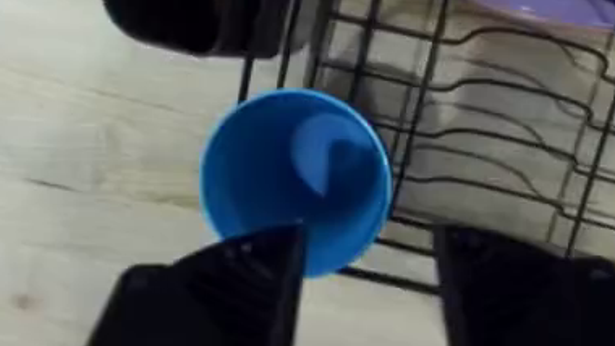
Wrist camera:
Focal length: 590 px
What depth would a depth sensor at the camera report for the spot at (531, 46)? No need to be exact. 35 cm
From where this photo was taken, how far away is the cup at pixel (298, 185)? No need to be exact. 30 cm
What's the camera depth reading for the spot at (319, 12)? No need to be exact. 36 cm
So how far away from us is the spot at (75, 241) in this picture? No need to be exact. 41 cm
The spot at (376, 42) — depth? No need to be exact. 36 cm
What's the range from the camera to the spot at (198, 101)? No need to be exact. 38 cm
